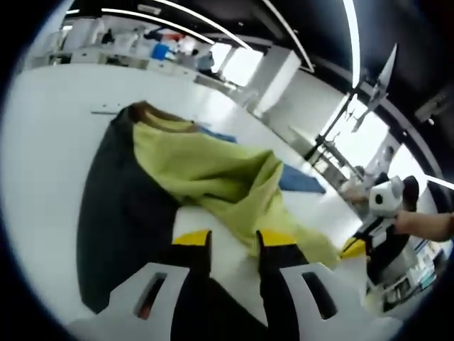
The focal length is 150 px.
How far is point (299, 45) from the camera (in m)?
2.543
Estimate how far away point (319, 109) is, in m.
3.629
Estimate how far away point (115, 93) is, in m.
0.245
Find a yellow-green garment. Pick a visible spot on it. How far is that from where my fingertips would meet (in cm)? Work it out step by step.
Where the fingertips would meet: pixel (230, 225), depth ~ 12.4 cm
Yellow-green garment: pixel (208, 172), depth ~ 15.3 cm
Forward = object depth - fingertip depth = 15.3 - 12.4 = 2.9 cm
Right of the fingertips ~ -2.2 cm
Down from the fingertips ~ -4.5 cm
Straight-line distance = sqrt(forward**2 + right**2 + down**2) = sqrt(2.9**2 + (-2.2)**2 + (-4.5)**2) = 5.8 cm
